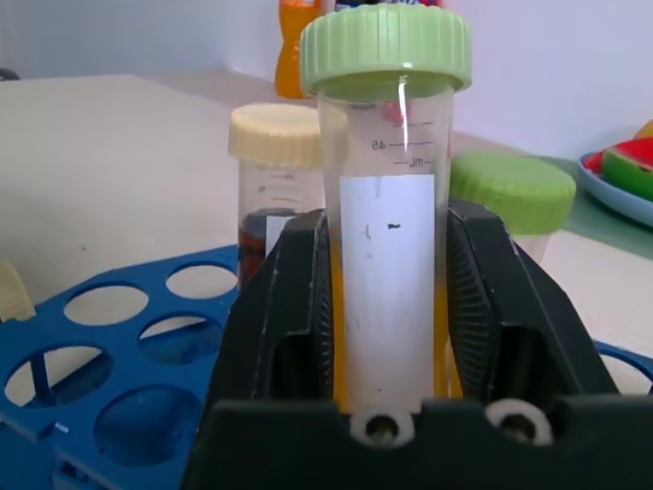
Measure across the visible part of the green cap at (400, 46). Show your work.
True size ≈ 3.1 cm
Edge pixels: (302, 49), (472, 45)
Apparent size = √((472 − 302)² + (49 − 45)²) = 170 px
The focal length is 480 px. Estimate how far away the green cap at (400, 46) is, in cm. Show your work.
Distance from the camera = focal length × true size / apparent size = 480 × 3.1 / 170 = 8.8 cm
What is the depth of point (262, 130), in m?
0.140
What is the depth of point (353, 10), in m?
0.085
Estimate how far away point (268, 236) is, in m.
0.154
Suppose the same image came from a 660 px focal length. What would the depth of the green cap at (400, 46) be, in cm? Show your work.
Distance from the camera = focal length × true size / apparent size = 660 × 3.1 / 170 = 12.0 cm
